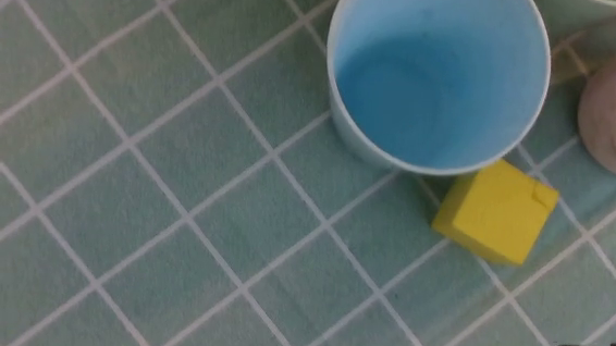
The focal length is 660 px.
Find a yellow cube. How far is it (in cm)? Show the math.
Position in the image: (496, 209)
Opposite edges: (453, 186), (538, 234)
Size in pixels = sqrt((538 - 453)^2 + (234 - 186)^2) = 98 px
True size: about 4.2 cm
Depth = focal length * true size / size in pixels = 660 * 4.2 / 98 = 28.3 cm
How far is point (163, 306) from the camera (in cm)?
29.1
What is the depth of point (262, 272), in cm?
29.7
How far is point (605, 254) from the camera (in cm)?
31.8
